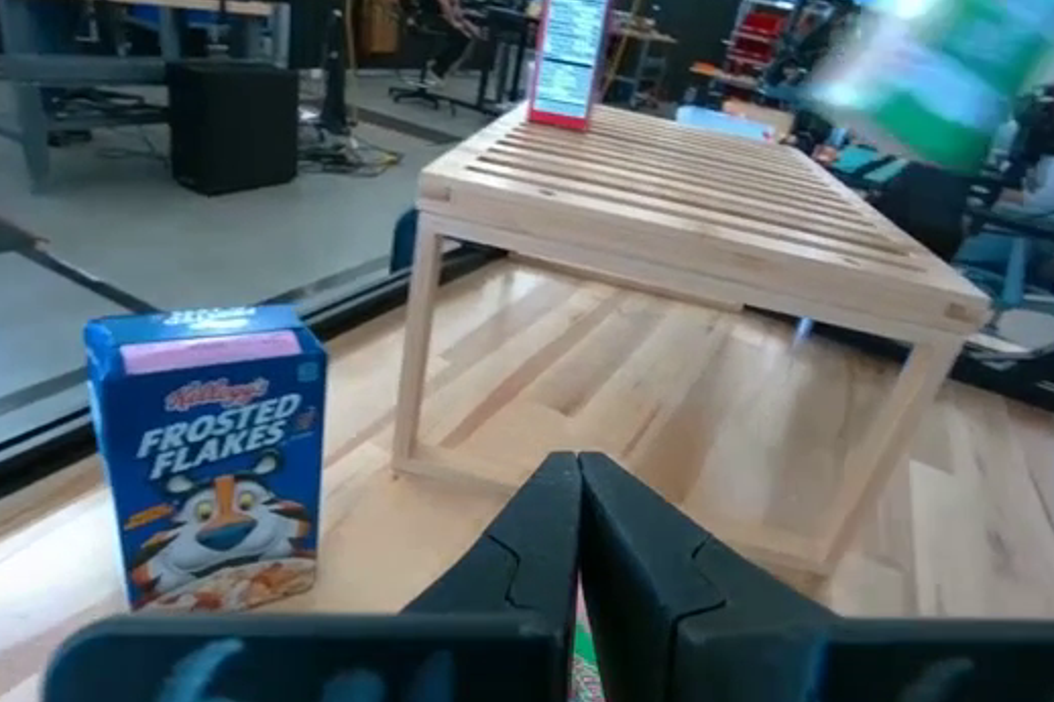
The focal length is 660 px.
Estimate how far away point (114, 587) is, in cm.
27.3
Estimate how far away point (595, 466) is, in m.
0.099
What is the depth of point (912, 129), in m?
0.282
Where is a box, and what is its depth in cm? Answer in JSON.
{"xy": [204, 375], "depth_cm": 21.3}
